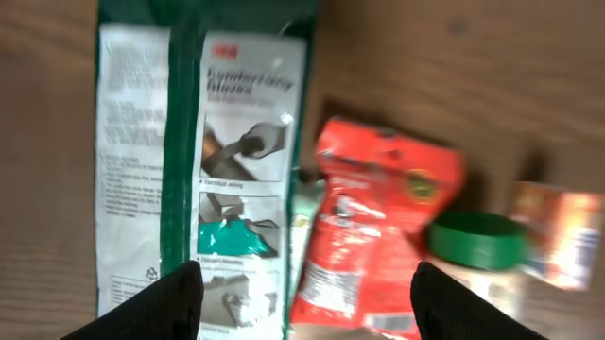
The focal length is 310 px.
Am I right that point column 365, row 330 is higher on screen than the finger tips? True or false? False.
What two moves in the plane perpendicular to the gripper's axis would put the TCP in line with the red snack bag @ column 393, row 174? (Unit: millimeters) The gripper should go 64 mm to the right and 26 mm down.
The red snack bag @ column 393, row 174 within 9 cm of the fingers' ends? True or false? false
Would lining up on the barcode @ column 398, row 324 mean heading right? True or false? true
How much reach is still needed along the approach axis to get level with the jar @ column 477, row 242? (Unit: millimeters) I'd say 90 mm.
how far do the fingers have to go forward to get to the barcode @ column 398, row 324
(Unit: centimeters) Estimated 8.8 cm.
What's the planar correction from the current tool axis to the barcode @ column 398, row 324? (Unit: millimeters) Aligning the claw with the barcode @ column 398, row 324 in the end effector's frame takes 72 mm to the right and 137 mm down.
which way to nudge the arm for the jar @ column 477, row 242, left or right From what I can see, right.
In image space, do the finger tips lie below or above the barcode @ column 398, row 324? In the camera image, the finger tips are above the barcode @ column 398, row 324.
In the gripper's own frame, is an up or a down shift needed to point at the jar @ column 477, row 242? In gripper coordinates, pointing straight at the jar @ column 477, row 242 requires the gripper to move down.
